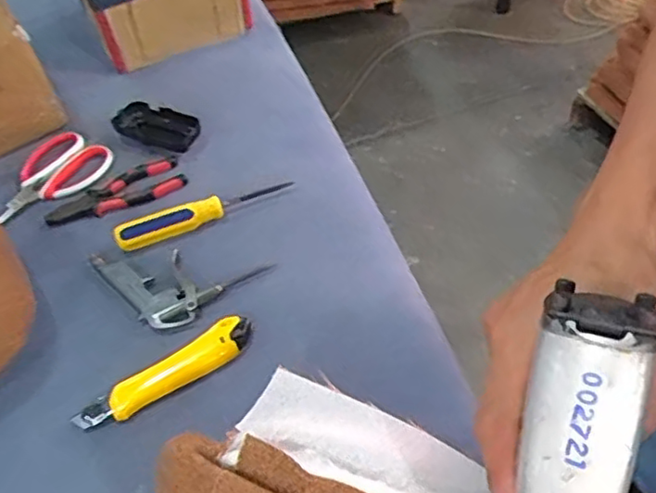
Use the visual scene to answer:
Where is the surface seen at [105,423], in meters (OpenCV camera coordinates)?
(-0.191, 0.152, 0.544)

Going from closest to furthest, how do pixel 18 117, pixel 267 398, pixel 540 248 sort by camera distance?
pixel 267 398 → pixel 18 117 → pixel 540 248

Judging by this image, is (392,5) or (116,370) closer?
(116,370)

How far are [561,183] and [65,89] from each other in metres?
1.38

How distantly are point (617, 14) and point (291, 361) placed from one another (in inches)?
77.92

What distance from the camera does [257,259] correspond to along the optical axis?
64.8 centimetres

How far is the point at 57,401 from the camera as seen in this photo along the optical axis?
21.76 inches

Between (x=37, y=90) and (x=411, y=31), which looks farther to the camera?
(x=411, y=31)

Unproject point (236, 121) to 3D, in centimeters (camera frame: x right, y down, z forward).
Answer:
(-11.6, -15.8, 80.4)

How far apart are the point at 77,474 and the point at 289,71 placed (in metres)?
0.55

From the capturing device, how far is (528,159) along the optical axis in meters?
1.80

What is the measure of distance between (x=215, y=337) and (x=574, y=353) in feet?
1.31

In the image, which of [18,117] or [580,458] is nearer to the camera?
[580,458]

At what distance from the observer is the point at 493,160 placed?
1.81 meters

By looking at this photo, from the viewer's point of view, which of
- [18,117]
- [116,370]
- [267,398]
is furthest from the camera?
[18,117]

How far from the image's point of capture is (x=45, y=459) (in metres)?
0.52

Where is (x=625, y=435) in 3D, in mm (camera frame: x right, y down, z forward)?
(109, 69, 232)

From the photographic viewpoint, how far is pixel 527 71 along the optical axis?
6.698ft

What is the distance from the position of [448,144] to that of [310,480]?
1.66m

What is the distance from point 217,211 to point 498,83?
1576 millimetres

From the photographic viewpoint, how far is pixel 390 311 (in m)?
0.61

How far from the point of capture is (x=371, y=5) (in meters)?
2.13

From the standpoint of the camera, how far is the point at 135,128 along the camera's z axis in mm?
801
